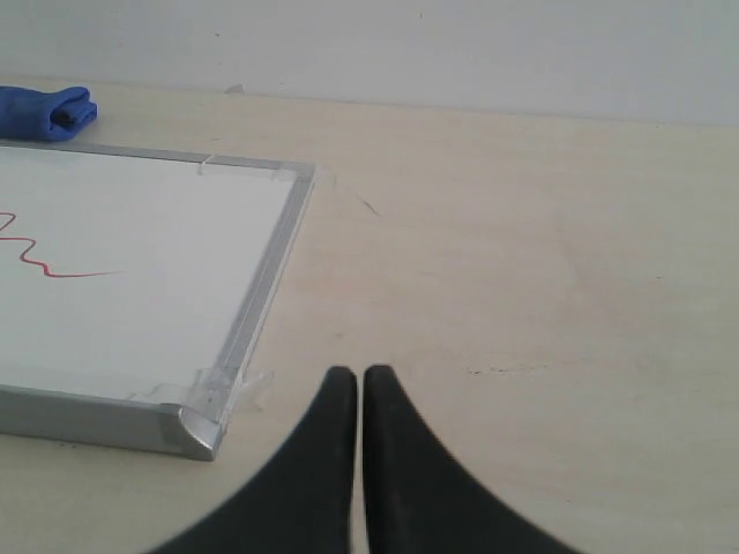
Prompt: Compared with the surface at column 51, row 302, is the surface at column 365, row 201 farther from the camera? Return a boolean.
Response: true

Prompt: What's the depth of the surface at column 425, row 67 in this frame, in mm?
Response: approx. 628 millimeters

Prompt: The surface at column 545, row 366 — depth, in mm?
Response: approx. 345 millimeters

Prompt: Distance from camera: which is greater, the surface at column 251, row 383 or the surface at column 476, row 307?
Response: the surface at column 476, row 307

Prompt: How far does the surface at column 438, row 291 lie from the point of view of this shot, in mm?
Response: approx. 397 millimeters

